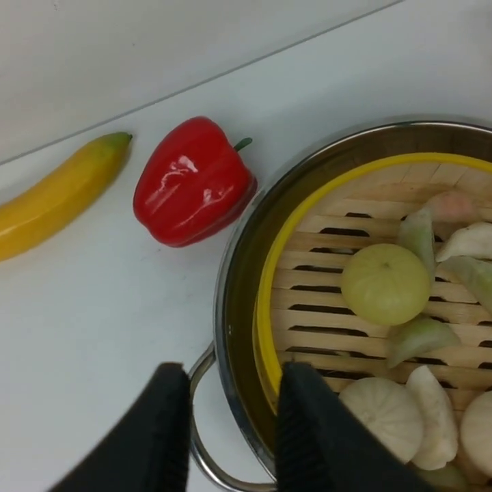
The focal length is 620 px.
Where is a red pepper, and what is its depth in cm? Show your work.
Position in the image: (198, 183)
Opposite edges: (167, 244), (223, 132)
Span in pixels = √((223 - 167)² + (244 - 132)²) = 125 px
Actual span ≈ 8.9 cm
Depth = focal length · actual span / span in pixels = 620 · 8.9 / 125 = 44.1 cm
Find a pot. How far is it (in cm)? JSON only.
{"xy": [428, 145], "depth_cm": 42.0}
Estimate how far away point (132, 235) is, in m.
0.481
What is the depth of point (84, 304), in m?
0.463
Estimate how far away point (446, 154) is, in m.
0.404
